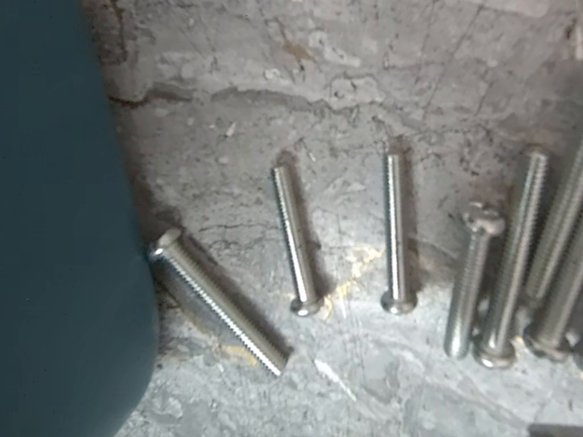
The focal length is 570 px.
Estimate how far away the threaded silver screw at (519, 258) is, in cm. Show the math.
True size ≈ 4.3 cm
Edges: (493, 366), (545, 151)
Size in pixels = sqrt((545 - 493)^2 + (366 - 151)^2) = 221 px
Depth = focal length * true size / size in pixels = 570 * 4.3 / 221 = 11.1 cm
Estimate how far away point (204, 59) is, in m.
0.125
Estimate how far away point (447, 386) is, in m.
0.131
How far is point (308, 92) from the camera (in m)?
0.120
